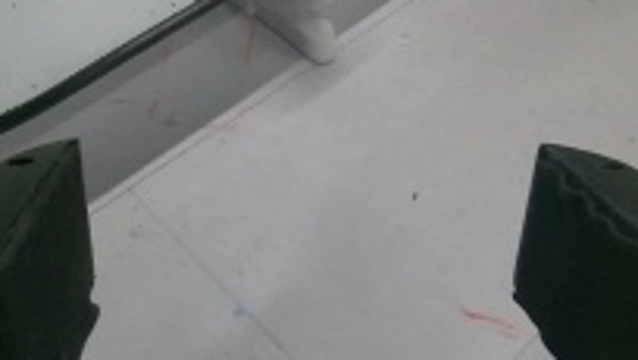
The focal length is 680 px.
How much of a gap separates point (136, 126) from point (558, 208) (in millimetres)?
114

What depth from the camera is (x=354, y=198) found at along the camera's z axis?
0.17 meters

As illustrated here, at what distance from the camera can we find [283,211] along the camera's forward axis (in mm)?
168

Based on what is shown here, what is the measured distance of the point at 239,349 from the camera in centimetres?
14.6

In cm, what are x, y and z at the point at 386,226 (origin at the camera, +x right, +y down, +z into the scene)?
(1.6, 1.2, 17.0)

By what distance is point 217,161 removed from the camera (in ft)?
0.57

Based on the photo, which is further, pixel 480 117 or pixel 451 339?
pixel 480 117

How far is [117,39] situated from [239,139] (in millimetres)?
43

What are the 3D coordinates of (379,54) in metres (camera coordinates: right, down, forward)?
(0.017, -0.036, 0.203)

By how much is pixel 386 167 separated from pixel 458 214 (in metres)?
0.02

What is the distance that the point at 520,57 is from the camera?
0.21 m

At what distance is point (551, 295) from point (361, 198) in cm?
7.7

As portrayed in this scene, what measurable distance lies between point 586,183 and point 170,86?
0.12 meters

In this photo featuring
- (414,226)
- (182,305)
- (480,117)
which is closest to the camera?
(182,305)

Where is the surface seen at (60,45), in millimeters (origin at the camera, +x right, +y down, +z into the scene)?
(-55, -28, 144)

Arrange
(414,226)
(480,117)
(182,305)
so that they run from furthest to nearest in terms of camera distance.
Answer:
(480,117), (414,226), (182,305)

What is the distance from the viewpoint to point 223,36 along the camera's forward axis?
0.20m

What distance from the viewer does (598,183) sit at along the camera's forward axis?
95 mm

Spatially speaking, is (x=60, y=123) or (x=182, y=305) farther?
(x=60, y=123)

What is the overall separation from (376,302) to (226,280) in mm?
35

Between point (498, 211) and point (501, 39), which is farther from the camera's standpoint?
point (501, 39)

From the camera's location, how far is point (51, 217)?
0.294 ft

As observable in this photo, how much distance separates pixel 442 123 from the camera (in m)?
0.19
